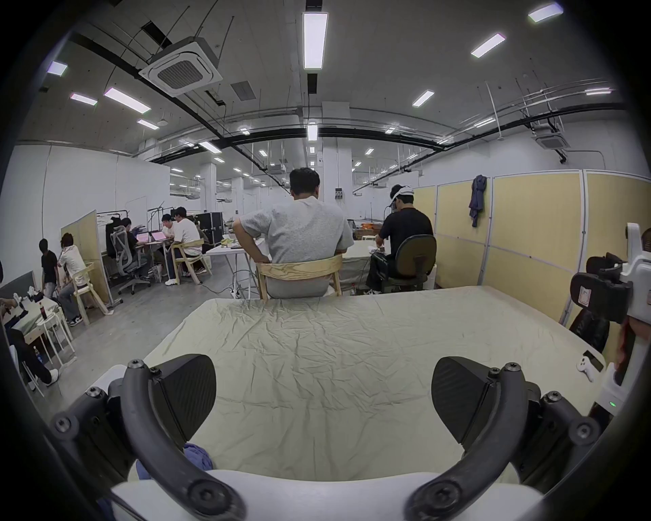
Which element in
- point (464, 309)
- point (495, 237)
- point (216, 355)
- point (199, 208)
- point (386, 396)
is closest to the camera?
point (386, 396)

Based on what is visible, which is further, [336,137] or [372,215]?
[372,215]

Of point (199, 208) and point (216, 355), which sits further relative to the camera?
point (199, 208)

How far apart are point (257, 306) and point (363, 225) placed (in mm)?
6214

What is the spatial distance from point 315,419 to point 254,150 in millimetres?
8845

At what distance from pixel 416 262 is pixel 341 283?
868mm

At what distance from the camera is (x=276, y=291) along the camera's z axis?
43.00 inches

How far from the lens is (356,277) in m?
2.119

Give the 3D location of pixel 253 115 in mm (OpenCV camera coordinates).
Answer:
(-2413, -4902, 4963)

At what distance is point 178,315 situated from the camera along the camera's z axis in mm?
1665

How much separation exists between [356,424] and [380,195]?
26.089 ft

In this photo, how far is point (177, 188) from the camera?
243.19 inches

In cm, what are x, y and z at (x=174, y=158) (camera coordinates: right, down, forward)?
(-562.8, -382.7, 503.9)

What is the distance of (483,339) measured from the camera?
586 mm

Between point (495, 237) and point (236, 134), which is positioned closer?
point (495, 237)

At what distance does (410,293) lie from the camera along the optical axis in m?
1.114

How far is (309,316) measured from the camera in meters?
0.896

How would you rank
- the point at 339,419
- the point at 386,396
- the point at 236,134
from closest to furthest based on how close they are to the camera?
the point at 339,419, the point at 386,396, the point at 236,134

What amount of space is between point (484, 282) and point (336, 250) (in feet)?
5.001

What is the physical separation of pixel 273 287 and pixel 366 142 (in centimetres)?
770.6

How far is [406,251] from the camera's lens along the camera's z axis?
1473 millimetres

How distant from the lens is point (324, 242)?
1053 mm

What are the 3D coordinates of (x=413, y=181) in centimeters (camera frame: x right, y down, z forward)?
(159.8, -146.3, 310.0)
